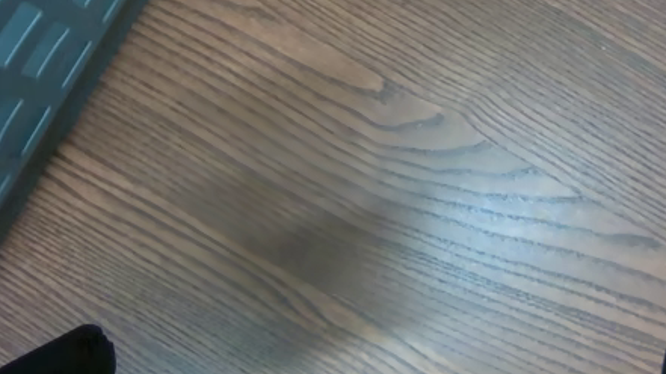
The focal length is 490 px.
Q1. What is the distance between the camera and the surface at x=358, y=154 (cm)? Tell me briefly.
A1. Around 28.6 centimeters.

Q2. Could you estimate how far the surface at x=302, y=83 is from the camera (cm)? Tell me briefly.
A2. Close to 28.9 centimeters.

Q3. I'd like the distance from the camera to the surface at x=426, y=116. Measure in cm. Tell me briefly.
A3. About 28.5 centimeters.

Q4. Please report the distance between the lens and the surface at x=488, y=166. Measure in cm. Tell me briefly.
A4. Depth: 28.2 centimeters.

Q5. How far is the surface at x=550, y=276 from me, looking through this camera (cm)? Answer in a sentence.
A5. The depth is 27.8 centimeters.

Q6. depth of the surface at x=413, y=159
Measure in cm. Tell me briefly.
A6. Maybe 28.4 centimeters.

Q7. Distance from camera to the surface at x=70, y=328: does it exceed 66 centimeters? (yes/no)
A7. no

